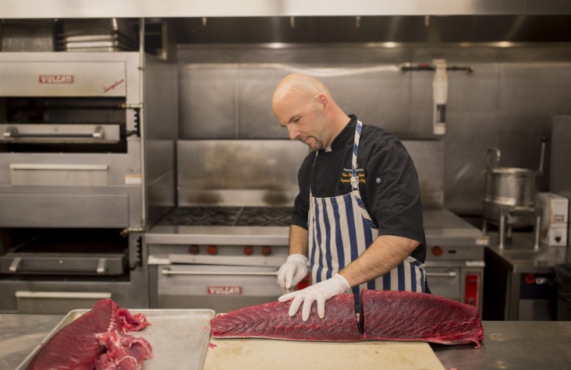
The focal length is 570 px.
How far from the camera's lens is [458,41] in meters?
3.89

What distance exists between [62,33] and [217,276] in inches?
64.5

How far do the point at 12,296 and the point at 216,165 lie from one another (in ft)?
4.91

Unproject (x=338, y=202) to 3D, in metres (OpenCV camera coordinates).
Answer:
(0.21, 0.07, 2.24)

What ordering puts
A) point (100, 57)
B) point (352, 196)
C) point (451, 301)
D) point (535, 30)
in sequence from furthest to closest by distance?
point (535, 30), point (100, 57), point (352, 196), point (451, 301)

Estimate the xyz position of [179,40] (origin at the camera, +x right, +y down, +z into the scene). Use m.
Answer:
(-0.74, -1.00, 3.94)

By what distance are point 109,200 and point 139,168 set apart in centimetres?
24

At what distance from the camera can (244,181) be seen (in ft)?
13.0

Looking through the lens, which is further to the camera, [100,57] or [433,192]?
[433,192]

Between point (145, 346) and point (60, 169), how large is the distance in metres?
1.77

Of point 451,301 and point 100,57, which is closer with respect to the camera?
point 451,301

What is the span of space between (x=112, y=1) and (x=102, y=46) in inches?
9.7

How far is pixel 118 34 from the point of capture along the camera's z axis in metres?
3.18

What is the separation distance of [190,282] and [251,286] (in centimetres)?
34

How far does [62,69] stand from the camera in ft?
10.1

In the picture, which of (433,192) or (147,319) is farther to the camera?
(433,192)

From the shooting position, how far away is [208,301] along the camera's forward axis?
3179 millimetres

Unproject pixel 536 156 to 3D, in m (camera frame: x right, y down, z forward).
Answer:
(1.76, -0.20, 4.01)

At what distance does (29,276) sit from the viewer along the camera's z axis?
10.8 feet

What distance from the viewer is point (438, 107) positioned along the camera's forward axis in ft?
12.2

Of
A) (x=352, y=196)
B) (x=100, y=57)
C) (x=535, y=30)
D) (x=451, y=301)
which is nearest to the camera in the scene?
(x=451, y=301)

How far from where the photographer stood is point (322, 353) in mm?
1628

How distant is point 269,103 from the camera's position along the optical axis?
405 cm
